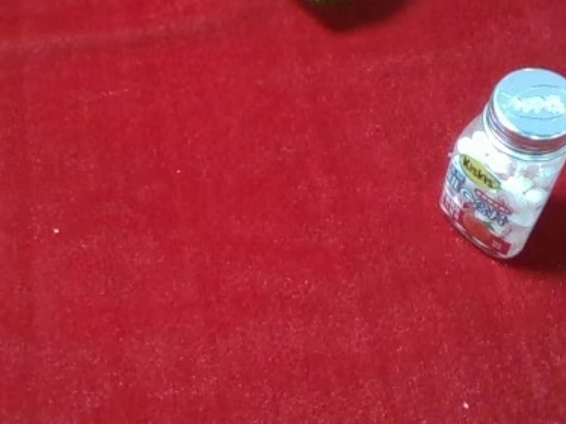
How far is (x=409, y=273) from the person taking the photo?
1.213 ft

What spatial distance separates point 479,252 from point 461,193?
0.031 m

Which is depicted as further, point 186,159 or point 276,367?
point 186,159

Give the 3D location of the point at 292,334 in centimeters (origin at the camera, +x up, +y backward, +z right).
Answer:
(-4.7, -35.6, 0.3)

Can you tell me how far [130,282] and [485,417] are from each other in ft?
0.473

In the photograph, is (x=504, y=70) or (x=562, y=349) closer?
(x=562, y=349)

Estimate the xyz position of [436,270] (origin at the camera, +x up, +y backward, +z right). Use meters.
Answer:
(-0.023, -0.371, 0.061)

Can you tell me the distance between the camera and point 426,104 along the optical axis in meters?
0.409

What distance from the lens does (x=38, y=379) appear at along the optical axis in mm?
344

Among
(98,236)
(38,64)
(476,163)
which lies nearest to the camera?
(476,163)

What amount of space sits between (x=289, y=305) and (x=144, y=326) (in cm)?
5.7

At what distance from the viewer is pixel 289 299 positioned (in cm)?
36.3

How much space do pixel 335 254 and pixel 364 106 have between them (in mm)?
75

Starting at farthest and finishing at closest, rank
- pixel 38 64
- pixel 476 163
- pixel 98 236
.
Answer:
pixel 38 64
pixel 98 236
pixel 476 163

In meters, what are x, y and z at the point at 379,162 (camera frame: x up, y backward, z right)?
(0.021, -0.394, 0.041)

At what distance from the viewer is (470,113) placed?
16.03 inches

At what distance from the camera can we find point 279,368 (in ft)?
1.146

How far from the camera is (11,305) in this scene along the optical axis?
358 mm

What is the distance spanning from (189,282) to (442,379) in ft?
0.341

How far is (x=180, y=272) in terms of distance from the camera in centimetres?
36.7

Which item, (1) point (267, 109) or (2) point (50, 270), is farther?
(1) point (267, 109)

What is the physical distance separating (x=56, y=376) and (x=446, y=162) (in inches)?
7.20

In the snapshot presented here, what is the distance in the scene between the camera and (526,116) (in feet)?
1.038
